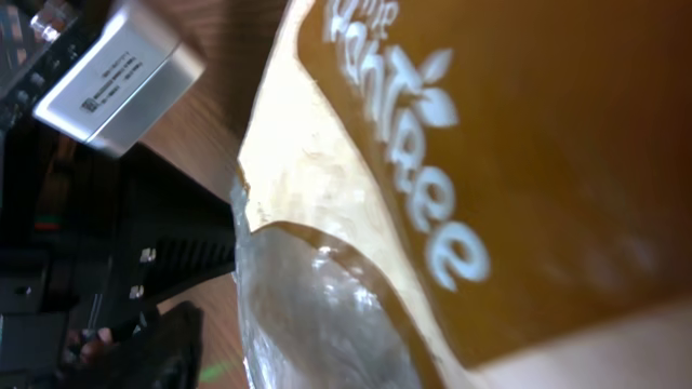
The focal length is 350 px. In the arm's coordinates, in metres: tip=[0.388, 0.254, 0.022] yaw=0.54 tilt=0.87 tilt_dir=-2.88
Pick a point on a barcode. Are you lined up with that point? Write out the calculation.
Barcode: at (90, 104)
Spot straight below the gripper: (416, 285)
Error right in the image ≈ -0.057 m
Error up in the image ≈ 0.058 m
Image right, in the arm's axes = (cos(yaw), sin(yaw)) = (cos(0.54), sin(0.54)) = (0.858, 0.514)
Image up, in the arm's axes = (-sin(yaw), cos(yaw)) = (-0.514, 0.858)
Move = error right × image right + error up × image up = -0.057 × (0.858, 0.514) + 0.058 × (-0.514, 0.858) = (-0.079, 0.020) m
Target = tip + move = (0.388, 0.254) + (-0.079, 0.020) = (0.309, 0.274) m
Length of the move = √((-0.079)² + 0.020²) = 0.081 m
Lined up (within 0.02 m)? 0.081 ≥ 0.02, so no
